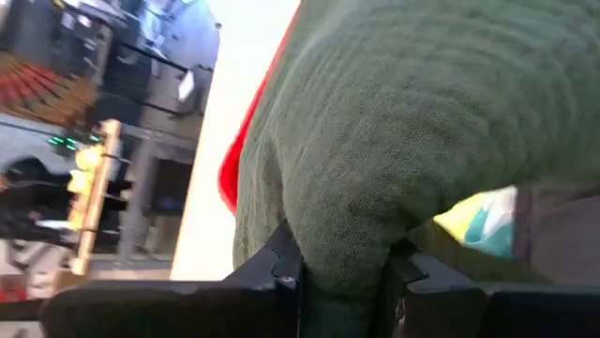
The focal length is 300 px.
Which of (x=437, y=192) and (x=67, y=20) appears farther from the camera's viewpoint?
(x=67, y=20)

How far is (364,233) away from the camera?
0.227 feet

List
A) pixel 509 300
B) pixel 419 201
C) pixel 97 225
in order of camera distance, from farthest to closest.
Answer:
1. pixel 97 225
2. pixel 419 201
3. pixel 509 300

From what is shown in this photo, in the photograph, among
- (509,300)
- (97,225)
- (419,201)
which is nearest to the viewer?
(509,300)

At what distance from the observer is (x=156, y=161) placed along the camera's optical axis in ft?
8.986

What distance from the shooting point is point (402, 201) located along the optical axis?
69 mm

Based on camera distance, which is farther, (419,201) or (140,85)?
(140,85)

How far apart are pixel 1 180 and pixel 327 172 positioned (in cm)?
362.3

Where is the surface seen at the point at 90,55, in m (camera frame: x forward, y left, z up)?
(2.855, 2.019, 1.105)

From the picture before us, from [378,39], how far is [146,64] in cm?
372.0

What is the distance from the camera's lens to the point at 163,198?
2.815 meters

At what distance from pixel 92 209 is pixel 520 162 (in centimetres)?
291.7

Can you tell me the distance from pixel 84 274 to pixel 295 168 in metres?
2.939

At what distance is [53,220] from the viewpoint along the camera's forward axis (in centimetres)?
270.6

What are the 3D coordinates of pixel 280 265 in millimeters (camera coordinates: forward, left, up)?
(65, 5, -20)

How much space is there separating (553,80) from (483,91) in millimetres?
21

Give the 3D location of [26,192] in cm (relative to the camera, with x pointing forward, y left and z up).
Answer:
(259.6, 238.7, -17.9)

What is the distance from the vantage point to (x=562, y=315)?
3.4 centimetres

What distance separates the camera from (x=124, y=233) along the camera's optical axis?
2617 millimetres

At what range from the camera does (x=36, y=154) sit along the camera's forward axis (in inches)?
108.28

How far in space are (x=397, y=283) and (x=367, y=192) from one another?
20 mm

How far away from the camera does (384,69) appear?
76 mm

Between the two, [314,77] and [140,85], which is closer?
[314,77]
